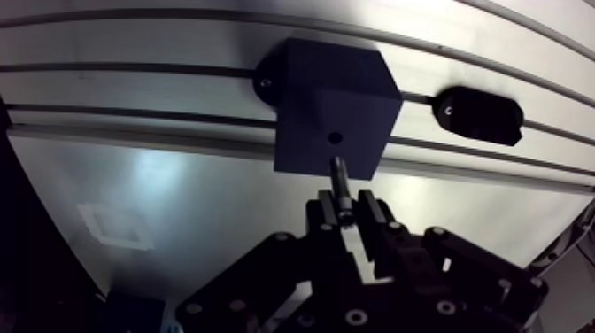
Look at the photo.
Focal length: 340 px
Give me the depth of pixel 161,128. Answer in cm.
~31.0 cm

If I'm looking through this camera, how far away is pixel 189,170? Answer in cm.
~33.2 cm

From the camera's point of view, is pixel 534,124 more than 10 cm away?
yes

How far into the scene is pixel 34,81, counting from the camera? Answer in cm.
~26.1 cm

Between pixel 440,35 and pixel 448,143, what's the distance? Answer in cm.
~12.2 cm

